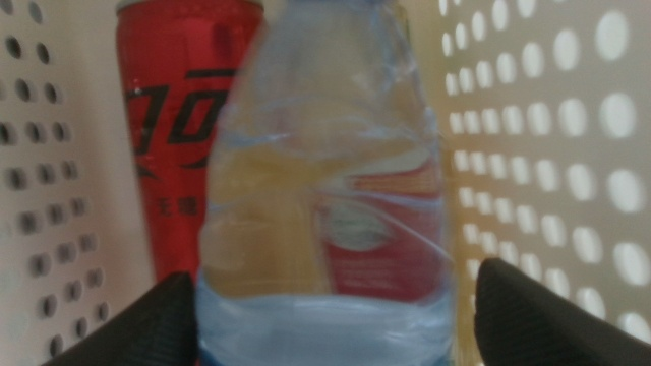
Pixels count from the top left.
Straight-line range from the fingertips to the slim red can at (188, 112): 7.8 cm.
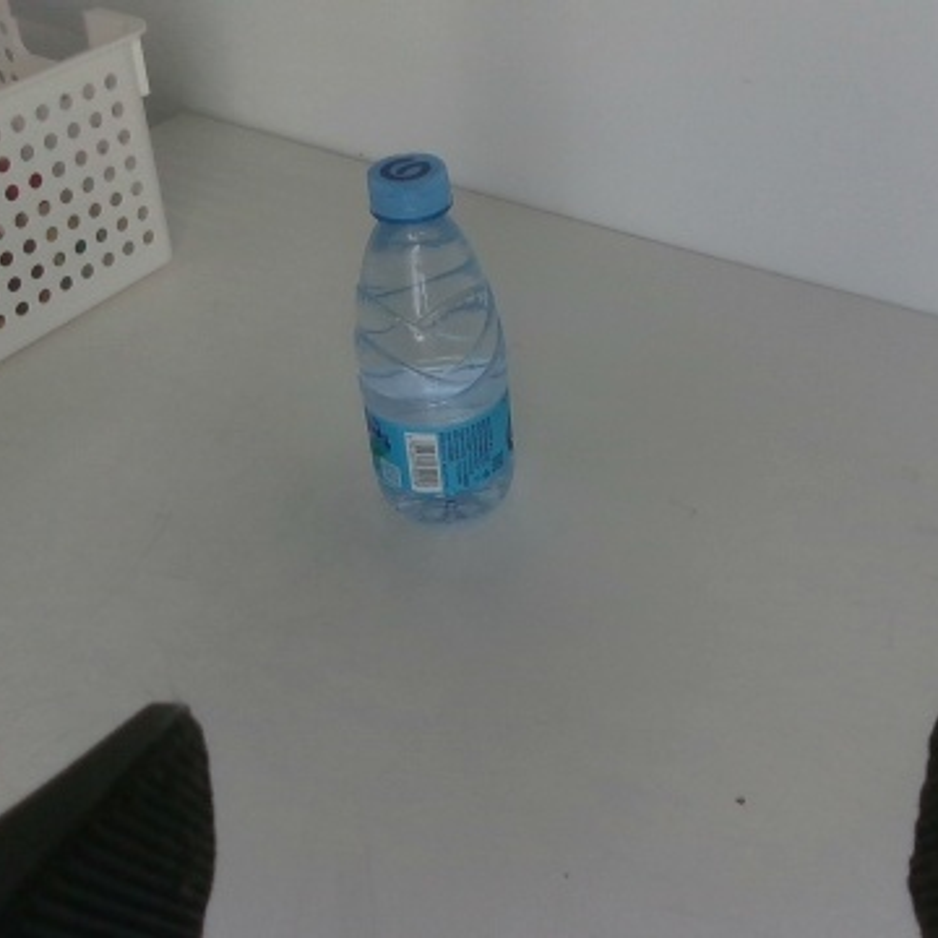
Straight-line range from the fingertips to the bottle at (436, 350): 37.4 cm.
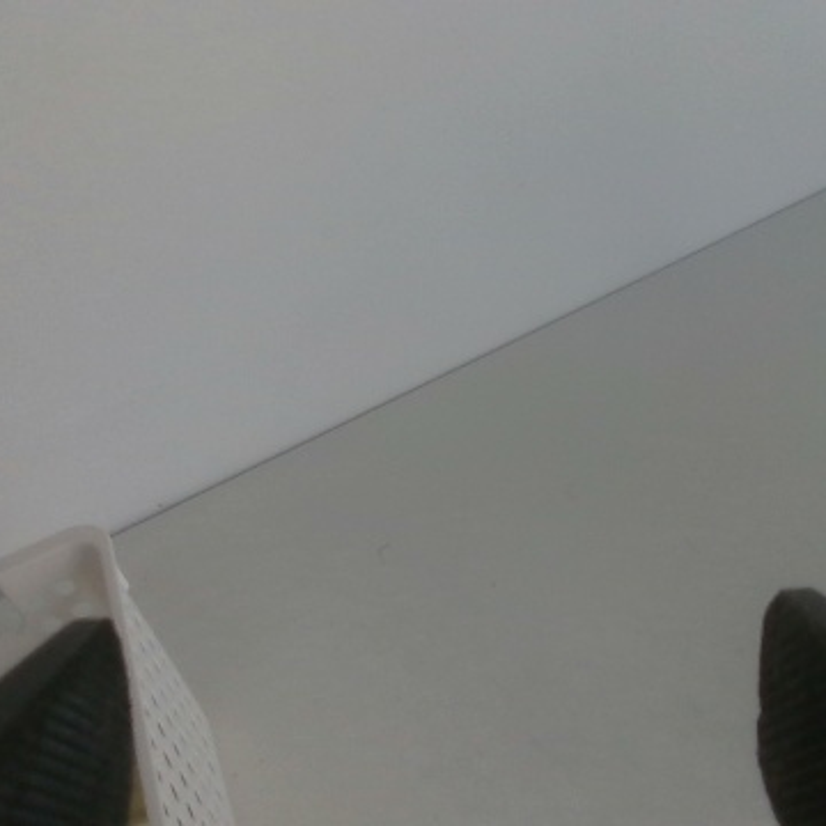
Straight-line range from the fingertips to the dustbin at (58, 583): 41.2 cm.
